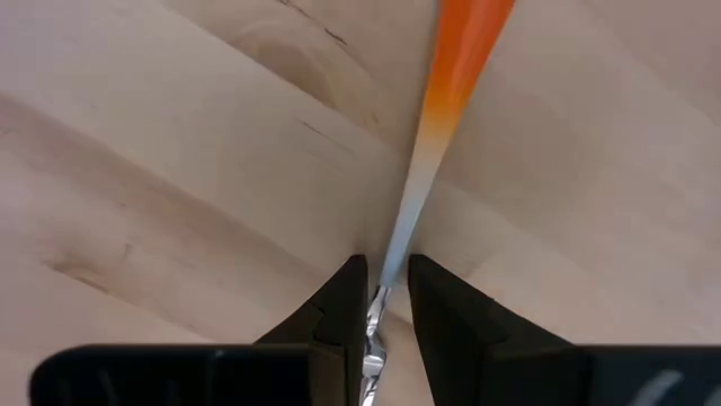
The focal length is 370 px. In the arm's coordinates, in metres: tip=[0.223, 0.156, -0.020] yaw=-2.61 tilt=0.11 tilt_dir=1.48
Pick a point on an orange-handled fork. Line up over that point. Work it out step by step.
Orange-handled fork: at (434, 134)
Going straight down, the gripper lands at: (392, 266)
Offset right in the image ≈ 0.008 m
Offset up in the image ≈ 0.043 m
Image right, in the arm's axes = (cos(yaw), sin(yaw)) = (cos(-2.61), sin(-2.61)) = (-0.862, -0.507)
Image up, in the arm's axes = (-sin(yaw), cos(yaw)) = (0.507, -0.862)
Move = offset right * image right + offset up * image up = 0.008 * (-0.862, -0.507) + 0.043 * (0.507, -0.862) = (0.015, -0.041) m
New position = tip + move = (0.223, 0.156) + (0.015, -0.041) = (0.238, 0.115) m
Distance to move = sqrt(0.015^2 + (-0.041)^2) = 0.044 m
Lined up before the move (within 0.02 m)? 0.044 >= 0.02, so no
